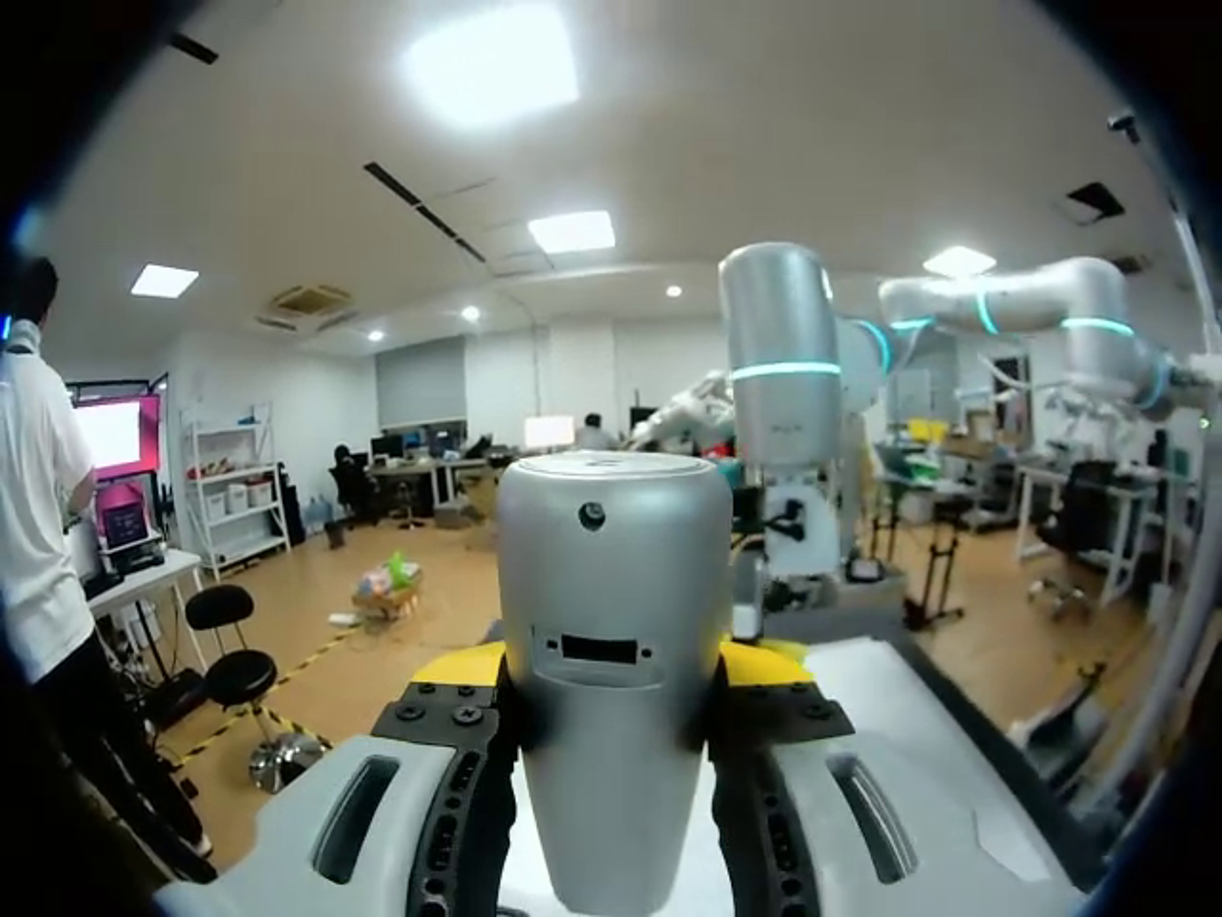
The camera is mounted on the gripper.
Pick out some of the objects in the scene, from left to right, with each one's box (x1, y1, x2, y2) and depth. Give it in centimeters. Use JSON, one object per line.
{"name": "black office chair", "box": [328, 460, 378, 525], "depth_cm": 453.1}
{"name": "computer monitor", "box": [370, 434, 405, 458], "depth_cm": 493.6}
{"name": "computer monitor", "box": [523, 415, 575, 449], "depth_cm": 468.3}

